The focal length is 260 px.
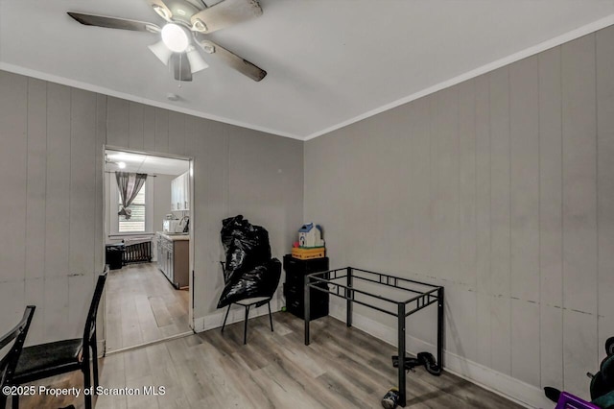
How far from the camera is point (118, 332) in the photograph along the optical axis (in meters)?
3.05

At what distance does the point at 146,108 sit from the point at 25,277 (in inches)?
74.1

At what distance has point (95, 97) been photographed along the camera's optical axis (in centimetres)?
255

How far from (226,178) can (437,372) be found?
9.86 ft

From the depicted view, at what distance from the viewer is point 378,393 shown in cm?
204

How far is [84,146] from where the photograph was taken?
2.51 metres

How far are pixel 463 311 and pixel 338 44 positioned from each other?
7.85ft

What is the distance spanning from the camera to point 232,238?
3176 millimetres

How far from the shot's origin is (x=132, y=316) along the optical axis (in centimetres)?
354

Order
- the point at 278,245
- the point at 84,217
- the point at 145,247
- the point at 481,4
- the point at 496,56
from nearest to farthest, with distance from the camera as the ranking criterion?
the point at 481,4 → the point at 496,56 → the point at 84,217 → the point at 278,245 → the point at 145,247

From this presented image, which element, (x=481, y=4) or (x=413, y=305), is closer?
(x=481, y=4)

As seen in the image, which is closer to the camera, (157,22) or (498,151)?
(157,22)

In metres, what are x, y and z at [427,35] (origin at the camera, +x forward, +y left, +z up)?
(1.80, -0.82, 1.16)

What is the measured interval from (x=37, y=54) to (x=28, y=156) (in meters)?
0.85

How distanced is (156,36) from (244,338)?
9.36ft

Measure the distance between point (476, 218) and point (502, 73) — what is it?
3.82ft

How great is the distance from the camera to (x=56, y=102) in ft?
7.80

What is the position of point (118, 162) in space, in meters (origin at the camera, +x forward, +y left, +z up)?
(5.82, 4.15, 0.92)

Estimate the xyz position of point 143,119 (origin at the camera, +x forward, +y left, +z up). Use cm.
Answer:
(281, 174, 90)

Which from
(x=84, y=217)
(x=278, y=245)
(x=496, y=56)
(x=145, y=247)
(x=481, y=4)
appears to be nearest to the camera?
(x=481, y=4)

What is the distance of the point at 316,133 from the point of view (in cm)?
393

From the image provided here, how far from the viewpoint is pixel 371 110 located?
310 cm

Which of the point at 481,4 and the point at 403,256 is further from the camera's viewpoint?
the point at 403,256
